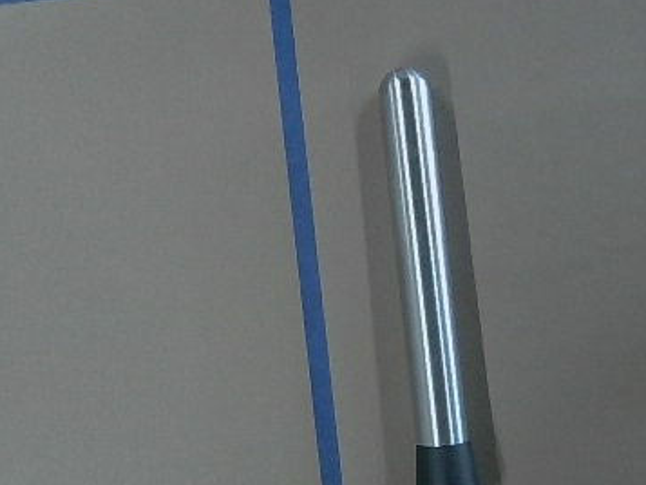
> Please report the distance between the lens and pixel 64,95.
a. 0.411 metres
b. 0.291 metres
a. 0.411 metres
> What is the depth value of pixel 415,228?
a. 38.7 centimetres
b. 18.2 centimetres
a. 38.7 centimetres
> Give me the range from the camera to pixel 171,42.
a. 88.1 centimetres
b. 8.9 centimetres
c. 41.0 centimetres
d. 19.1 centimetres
c. 41.0 centimetres
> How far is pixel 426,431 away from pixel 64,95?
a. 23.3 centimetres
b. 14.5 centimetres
a. 23.3 centimetres
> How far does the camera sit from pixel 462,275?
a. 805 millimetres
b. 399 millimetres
b. 399 millimetres
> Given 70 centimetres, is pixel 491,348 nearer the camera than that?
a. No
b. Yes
b. Yes
